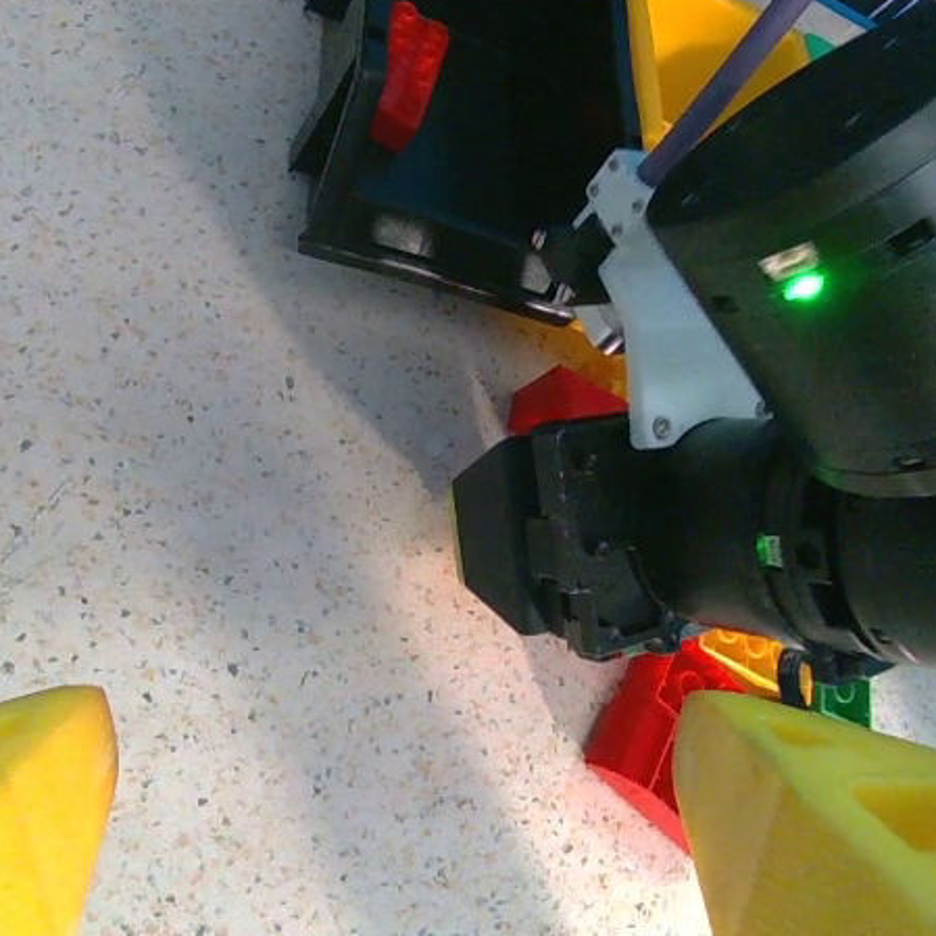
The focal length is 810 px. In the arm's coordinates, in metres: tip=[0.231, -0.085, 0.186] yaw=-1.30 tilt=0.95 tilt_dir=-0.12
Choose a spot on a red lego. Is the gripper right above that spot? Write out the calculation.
Red lego: pixel (411, 76)
Where the gripper would land: (114, 745)
Error right in the image ≈ 0.085 m
Error up in the image ≈ 0.269 m
Image right, in the arm's axes = (cos(yaw), sin(yaw)) = (cos(-1.30), sin(-1.30)) = (0.267, -0.964)
Image up, in the arm's axes = (-sin(yaw), cos(yaw)) = (0.964, 0.267)
Move = error right × image right + error up × image up = 0.085 × (0.267, -0.964) + 0.269 × (0.964, 0.267) = (0.282, -0.010) m
New position = tip + move = (0.231, -0.085) + (0.282, -0.010) = (0.513, -0.095) m
Distance to move = √(0.282² + (-0.010)²) = 0.282 m
Lined up (within 0.02 m)? 0.282 ≥ 0.02, so no
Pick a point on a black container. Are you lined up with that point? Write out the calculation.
Black container: pixel (493, 134)
Where the gripper would land: (114, 745)
Error right in the image ≈ 0.141 m
Error up in the image ≈ 0.277 m
Image right, in the arm's axes = (cos(yaw), sin(yaw)) = (cos(-1.30), sin(-1.30)) = (0.267, -0.964)
Image up, in the arm's axes = (-sin(yaw), cos(yaw)) = (0.964, 0.267)
Move = error right × image right + error up × image up = 0.141 × (0.267, -0.964) + 0.277 × (0.964, 0.267) = (0.305, -0.062) m
New position = tip + move = (0.231, -0.085) + (0.305, -0.062) = (0.536, -0.147) m
Distance to move = √(0.305² + (-0.062)²) = 0.311 m
Lined up (within 0.02 m)? 0.311 ≥ 0.02, so no
